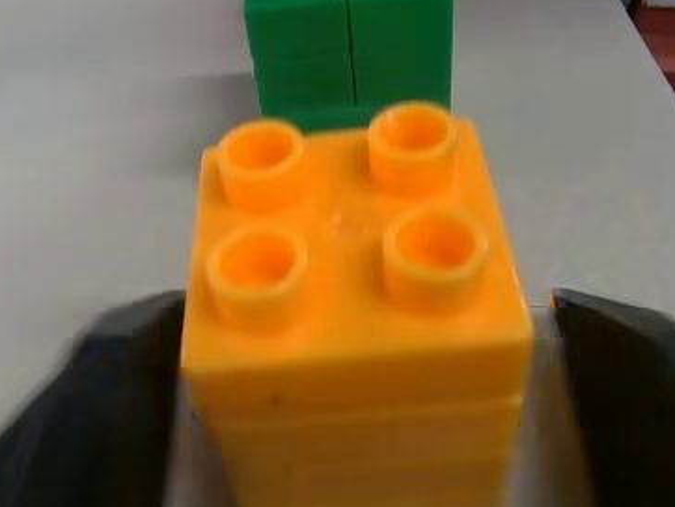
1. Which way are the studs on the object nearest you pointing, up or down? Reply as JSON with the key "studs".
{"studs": "up"}
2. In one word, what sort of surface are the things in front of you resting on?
Table
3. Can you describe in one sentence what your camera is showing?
An orange toy building block with four hollow studs sits between my dark gripper fingers, with a green block behind it on a pale grey surface.
4. Depth reading at pixel [381, 69]?
Roughly 11.4 cm
